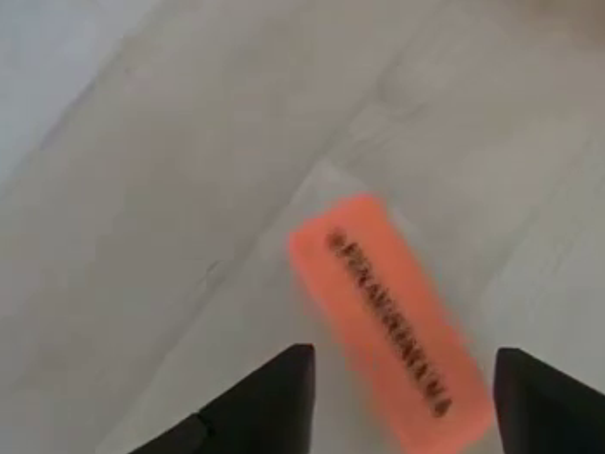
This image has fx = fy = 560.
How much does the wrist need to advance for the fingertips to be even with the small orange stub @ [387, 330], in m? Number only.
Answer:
0.007
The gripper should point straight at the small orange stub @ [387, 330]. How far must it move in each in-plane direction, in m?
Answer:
0.003 left, 0.005 up
